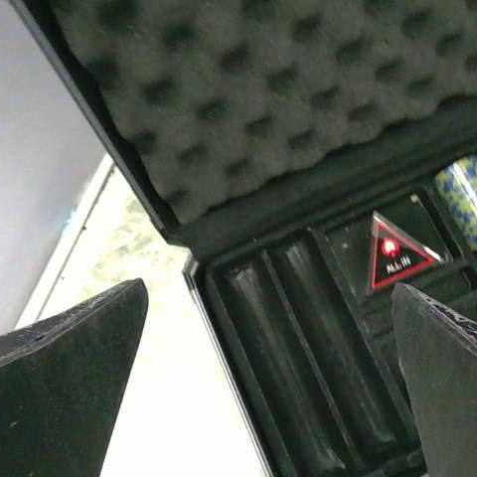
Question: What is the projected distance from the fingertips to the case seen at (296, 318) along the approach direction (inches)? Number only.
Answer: 3.5

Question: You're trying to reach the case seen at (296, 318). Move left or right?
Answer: right

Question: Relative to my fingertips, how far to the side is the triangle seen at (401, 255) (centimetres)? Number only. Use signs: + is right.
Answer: 10.2

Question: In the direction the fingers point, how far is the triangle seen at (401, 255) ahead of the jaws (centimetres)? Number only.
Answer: 13.5

